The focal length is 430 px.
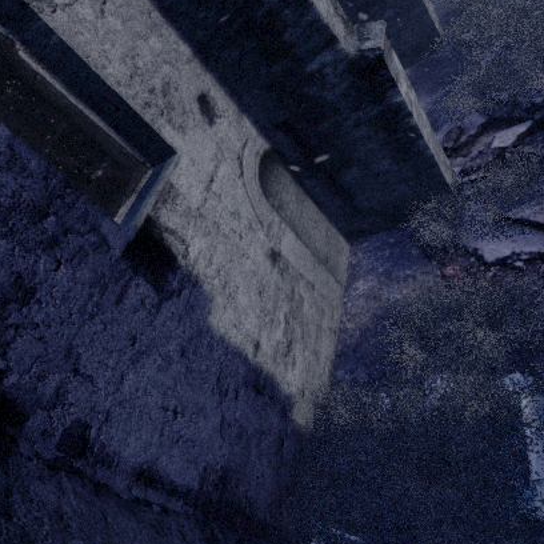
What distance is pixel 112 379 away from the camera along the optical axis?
108 inches

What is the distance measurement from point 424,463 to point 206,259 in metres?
2.36

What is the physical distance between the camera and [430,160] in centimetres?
482

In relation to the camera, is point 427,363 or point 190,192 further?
point 427,363

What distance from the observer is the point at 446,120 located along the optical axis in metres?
6.44

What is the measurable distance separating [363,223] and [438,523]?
11.7ft

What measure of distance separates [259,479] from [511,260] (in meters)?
3.12

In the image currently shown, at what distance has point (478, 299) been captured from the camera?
156 inches

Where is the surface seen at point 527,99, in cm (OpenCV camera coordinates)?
(320, -219, 554)

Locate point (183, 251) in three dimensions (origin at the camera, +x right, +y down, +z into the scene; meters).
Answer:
(-0.75, -0.18, 3.51)

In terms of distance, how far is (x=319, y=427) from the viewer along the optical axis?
418cm

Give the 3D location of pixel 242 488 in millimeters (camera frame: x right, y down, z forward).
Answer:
(-248, 1710, 3403)

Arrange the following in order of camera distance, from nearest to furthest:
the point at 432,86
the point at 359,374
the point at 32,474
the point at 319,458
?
the point at 32,474
the point at 319,458
the point at 359,374
the point at 432,86

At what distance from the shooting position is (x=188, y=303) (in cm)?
342

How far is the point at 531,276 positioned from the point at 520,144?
1.81 meters

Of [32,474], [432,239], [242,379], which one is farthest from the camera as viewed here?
[432,239]

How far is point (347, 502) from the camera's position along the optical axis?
3.52 metres

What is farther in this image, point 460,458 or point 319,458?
point 319,458

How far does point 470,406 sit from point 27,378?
327 centimetres

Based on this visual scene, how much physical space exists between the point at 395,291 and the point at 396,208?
3.62 ft

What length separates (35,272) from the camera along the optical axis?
2.51m

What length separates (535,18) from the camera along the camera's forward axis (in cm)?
591

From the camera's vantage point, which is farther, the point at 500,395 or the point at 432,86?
the point at 432,86
